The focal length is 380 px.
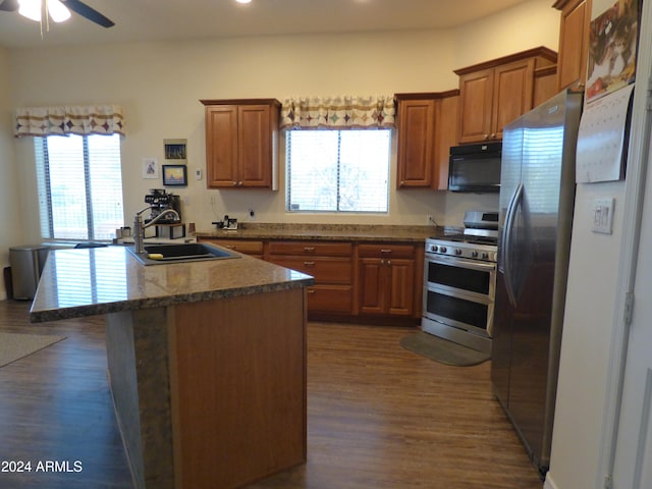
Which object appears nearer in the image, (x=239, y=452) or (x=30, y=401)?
(x=239, y=452)

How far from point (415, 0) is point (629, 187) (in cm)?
302

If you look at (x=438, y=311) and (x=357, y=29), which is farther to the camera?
(x=357, y=29)

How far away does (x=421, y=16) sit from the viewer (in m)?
3.69

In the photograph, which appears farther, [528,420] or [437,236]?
[437,236]

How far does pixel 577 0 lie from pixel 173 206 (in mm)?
4093

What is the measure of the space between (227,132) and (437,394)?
323cm

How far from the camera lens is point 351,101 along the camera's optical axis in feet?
13.3

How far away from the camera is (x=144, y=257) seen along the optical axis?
217 centimetres

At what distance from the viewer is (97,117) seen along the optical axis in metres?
4.45

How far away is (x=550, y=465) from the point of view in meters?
1.63

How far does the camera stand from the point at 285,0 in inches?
134

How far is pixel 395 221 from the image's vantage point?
4234 mm

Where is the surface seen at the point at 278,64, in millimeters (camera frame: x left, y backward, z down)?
(535, -4246, -2032)

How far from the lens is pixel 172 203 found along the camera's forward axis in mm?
4441

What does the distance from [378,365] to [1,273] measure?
4712mm

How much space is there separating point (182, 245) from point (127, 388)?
1.20 m

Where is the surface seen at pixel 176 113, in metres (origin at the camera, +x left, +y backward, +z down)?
(1.77, -4.46, -1.56)

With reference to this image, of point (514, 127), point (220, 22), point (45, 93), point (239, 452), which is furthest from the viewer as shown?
point (45, 93)

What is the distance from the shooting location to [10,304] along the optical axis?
4422 mm

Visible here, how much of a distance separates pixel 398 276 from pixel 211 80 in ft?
10.2

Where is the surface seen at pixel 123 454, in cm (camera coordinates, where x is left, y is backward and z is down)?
(100, -185, 104)

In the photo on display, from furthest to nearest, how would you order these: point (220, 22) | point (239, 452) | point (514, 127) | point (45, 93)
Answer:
point (45, 93)
point (220, 22)
point (514, 127)
point (239, 452)
